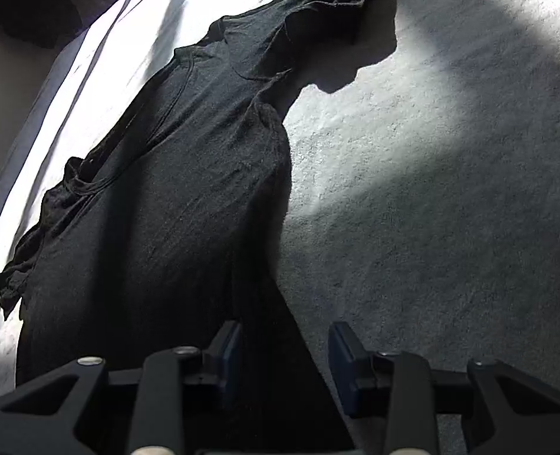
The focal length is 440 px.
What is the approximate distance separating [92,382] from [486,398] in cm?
7.5

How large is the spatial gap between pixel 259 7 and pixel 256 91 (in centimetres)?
14.6

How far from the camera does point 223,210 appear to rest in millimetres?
251

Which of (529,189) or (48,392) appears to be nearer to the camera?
(48,392)

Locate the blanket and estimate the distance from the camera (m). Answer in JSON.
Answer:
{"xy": [513, 188], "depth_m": 0.141}

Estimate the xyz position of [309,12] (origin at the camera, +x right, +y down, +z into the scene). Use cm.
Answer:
(1.9, -13.8, 25.7)

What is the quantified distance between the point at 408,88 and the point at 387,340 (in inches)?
5.00

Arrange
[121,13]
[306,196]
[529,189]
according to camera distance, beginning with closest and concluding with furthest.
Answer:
[529,189] < [306,196] < [121,13]

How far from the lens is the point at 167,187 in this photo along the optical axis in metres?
0.32

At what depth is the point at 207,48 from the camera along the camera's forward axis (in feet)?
1.39

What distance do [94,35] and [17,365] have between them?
4.070ft

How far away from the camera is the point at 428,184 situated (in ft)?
0.55

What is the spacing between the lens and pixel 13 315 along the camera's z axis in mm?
469

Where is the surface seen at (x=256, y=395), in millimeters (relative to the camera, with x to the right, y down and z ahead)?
(-9, 62, 153)

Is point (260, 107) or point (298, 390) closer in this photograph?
point (298, 390)

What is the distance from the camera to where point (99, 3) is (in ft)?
7.34

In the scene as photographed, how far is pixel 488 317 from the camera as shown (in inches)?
5.00

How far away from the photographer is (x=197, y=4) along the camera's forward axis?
56.3cm
